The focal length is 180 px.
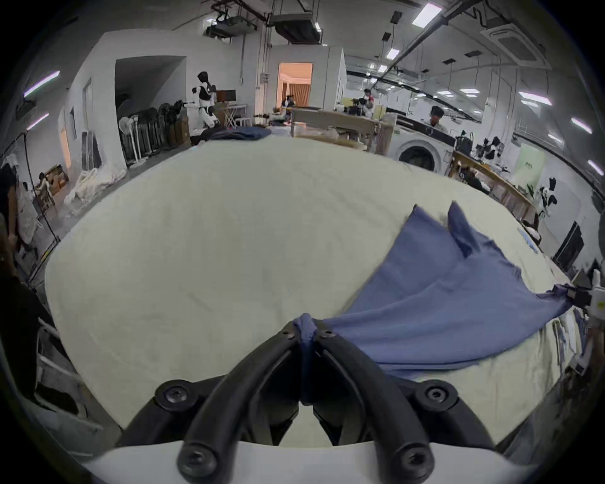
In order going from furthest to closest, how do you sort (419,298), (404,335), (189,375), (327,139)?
(327,139), (419,298), (404,335), (189,375)

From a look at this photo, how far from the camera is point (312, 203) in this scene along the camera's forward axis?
35.5 centimetres

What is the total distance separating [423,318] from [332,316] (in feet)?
0.35

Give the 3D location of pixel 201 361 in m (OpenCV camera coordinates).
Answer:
(-0.099, 0.117, 0.132)

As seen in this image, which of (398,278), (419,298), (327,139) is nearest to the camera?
(419,298)

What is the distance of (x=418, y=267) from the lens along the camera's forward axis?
25.3 centimetres

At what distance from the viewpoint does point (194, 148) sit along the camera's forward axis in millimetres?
614

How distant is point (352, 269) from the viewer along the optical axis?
0.24 m

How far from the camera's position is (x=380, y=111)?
575.3cm

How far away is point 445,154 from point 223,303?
5.914ft

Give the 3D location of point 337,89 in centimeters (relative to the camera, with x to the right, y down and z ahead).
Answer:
(110.6, -494.7, 436.3)

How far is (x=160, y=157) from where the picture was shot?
8.521ft

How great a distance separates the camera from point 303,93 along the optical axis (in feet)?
15.90

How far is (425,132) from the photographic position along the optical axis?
1.05 m

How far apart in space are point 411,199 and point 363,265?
0.34 m

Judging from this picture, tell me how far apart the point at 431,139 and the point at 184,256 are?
1717 millimetres

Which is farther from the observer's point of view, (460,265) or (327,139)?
(327,139)

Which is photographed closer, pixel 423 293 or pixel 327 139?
pixel 423 293

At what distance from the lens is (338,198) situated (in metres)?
0.38

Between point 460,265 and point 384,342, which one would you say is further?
point 460,265

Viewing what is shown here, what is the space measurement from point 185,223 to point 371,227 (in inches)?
13.24

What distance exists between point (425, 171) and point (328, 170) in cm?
67.8

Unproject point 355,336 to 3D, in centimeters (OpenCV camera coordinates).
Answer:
(4.9, 8.7, 14.8)
